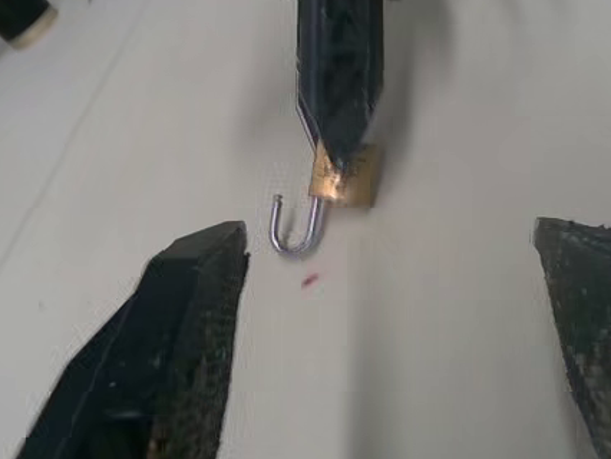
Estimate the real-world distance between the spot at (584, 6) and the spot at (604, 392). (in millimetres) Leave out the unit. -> 175
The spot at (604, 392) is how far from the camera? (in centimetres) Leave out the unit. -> 8
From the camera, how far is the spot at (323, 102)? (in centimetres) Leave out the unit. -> 18
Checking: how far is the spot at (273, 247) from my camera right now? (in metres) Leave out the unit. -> 0.22
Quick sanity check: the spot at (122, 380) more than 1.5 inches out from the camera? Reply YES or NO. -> YES.
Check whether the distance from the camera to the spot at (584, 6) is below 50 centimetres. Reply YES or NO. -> YES.
